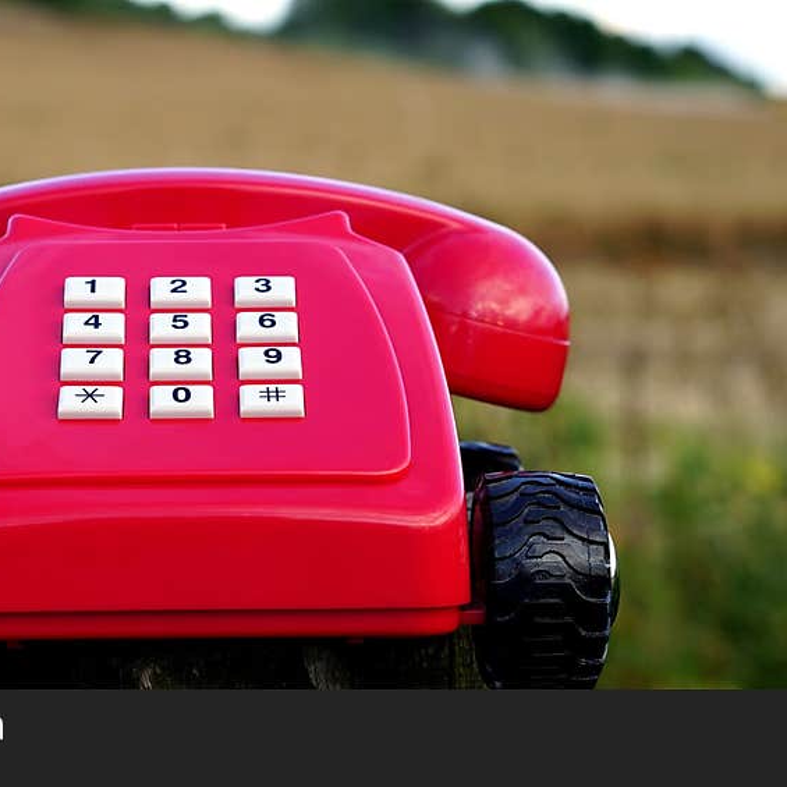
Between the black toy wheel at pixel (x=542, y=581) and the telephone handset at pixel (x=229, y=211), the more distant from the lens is the telephone handset.
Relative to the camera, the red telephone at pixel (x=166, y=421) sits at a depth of 561 millimetres.
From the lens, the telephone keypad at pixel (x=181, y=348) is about 580 millimetres away.
